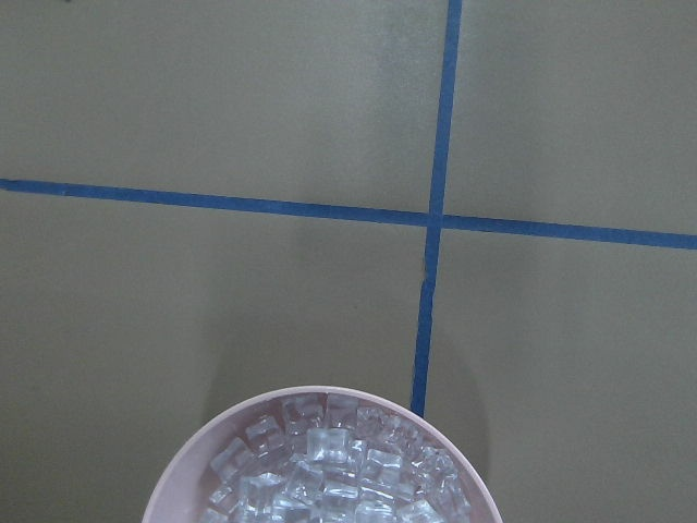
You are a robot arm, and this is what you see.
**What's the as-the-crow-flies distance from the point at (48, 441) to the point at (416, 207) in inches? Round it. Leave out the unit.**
13

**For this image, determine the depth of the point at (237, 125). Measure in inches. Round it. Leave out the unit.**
15

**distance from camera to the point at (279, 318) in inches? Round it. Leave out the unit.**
15

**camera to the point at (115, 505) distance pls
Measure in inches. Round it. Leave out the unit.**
15

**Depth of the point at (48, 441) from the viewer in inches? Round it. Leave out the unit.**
15

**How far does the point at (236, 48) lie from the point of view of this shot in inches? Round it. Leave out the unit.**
15

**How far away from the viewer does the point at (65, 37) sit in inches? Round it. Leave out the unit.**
16

